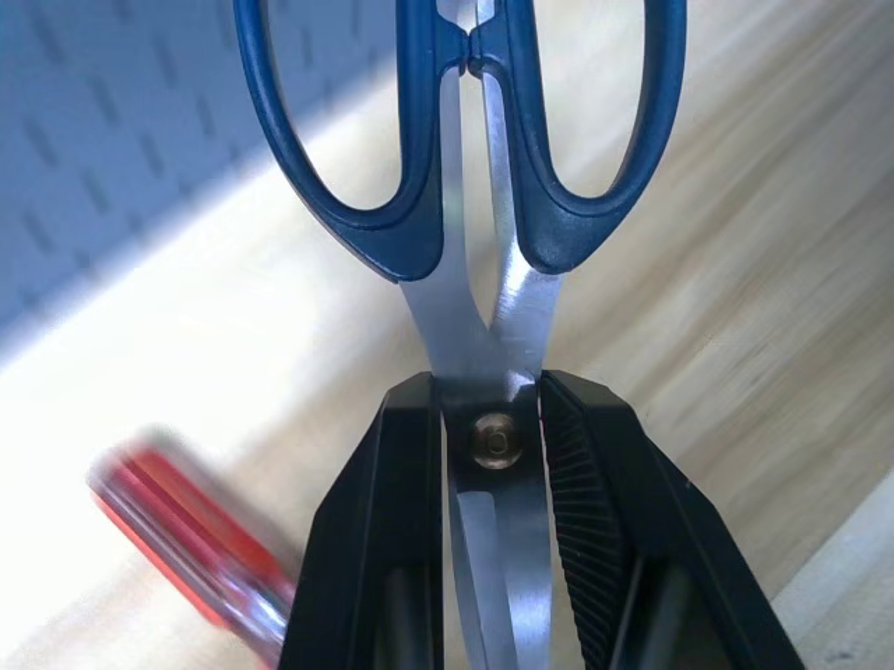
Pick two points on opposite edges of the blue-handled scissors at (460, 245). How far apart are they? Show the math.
Actual size ≈ 10.2 cm
Edges: (460, 28), (460, 614)
Size in pixels = 614 - 28 = 586 px
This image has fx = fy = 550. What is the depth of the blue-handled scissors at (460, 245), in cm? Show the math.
Distance from the camera = focal length · actual size / size in pixels = 550 · 10.2 / 586 = 9.6 cm
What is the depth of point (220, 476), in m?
0.196
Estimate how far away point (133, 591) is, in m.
0.185
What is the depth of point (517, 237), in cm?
8.6
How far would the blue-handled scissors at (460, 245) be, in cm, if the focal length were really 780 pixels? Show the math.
Distance from the camera = focal length · actual size / size in pixels = 780 · 10.2 / 586 = 13.6 cm
